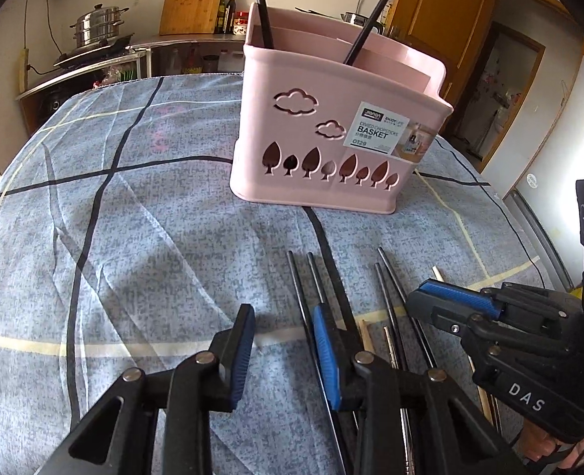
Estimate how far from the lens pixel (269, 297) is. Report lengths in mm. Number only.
133
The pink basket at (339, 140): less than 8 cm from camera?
no
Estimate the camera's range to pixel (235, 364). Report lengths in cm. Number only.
7.6
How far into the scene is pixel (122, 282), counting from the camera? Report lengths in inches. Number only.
4.5
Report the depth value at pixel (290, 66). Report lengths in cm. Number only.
10.9
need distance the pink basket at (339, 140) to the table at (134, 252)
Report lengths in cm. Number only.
14.7
